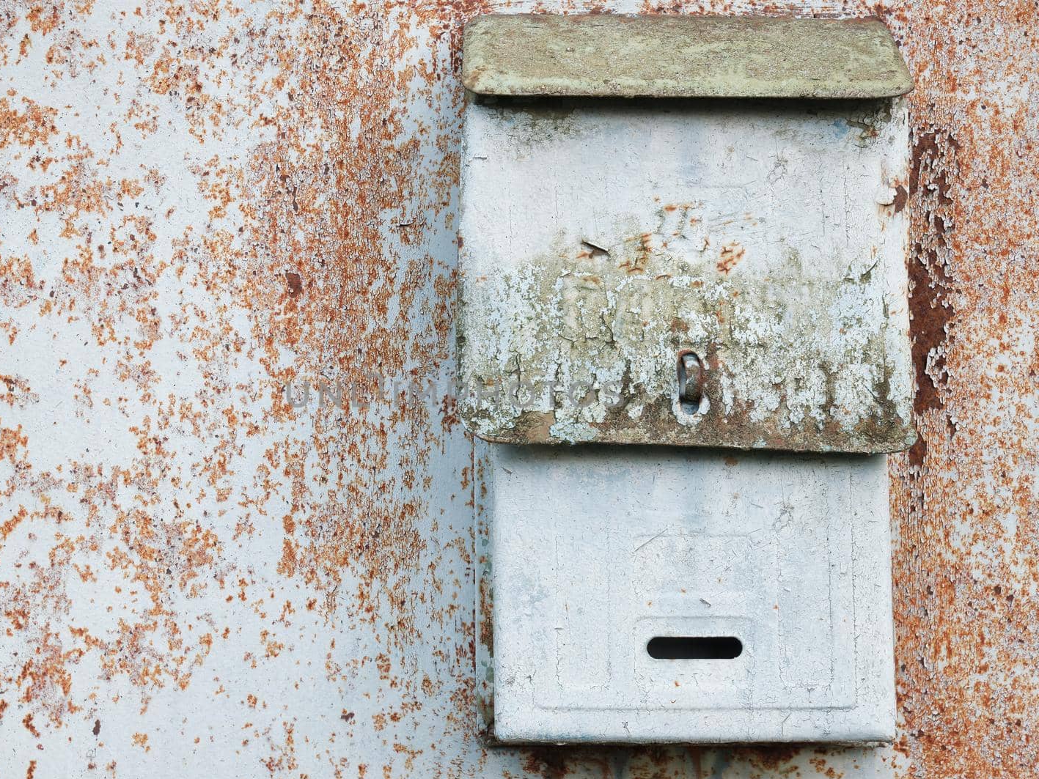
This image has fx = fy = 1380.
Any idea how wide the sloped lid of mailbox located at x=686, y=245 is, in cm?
24.7 cm
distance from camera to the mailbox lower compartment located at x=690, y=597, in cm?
76.7 cm
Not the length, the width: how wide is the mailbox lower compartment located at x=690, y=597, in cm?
22.2 cm
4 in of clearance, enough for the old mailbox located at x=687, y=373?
No
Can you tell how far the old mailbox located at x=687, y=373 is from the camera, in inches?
29.8 in
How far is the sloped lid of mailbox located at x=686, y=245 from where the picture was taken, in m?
0.770 m
